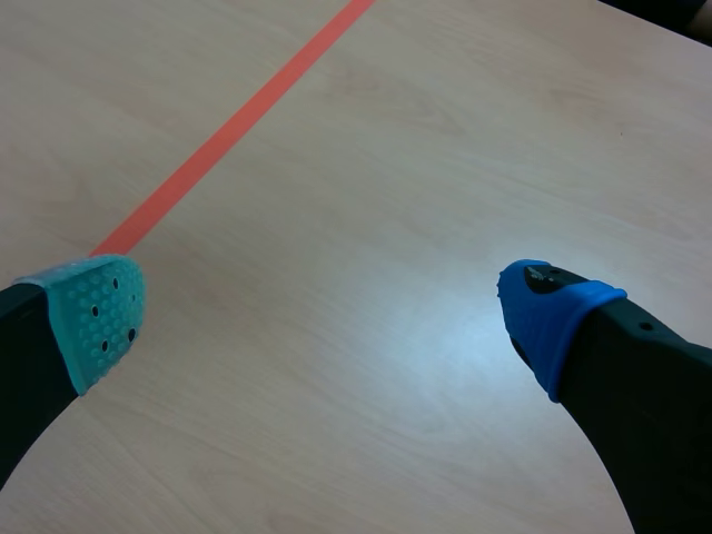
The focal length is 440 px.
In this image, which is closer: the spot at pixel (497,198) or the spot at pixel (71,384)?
spot at pixel (71,384)
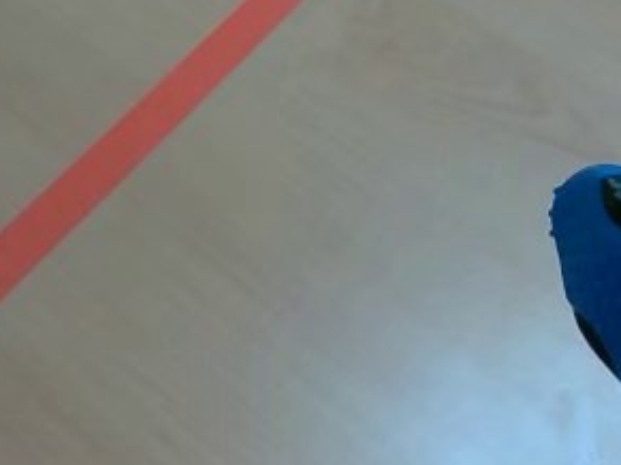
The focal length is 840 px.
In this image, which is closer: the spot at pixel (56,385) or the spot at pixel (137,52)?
spot at pixel (56,385)
